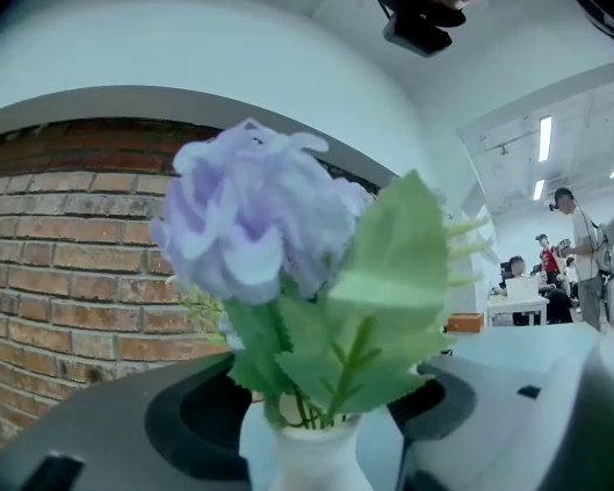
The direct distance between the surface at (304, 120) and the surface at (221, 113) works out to 8.2 in.
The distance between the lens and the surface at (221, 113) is 13.6 in.
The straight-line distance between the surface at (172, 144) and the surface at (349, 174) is 22.2 in.
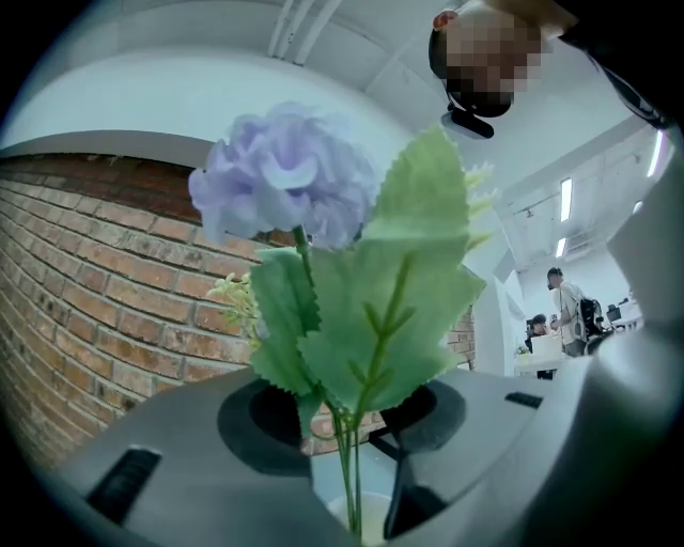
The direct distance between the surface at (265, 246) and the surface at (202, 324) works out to 9.4 in.
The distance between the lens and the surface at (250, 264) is 14.2 in.
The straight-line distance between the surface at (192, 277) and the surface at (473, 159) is 87.3 in.
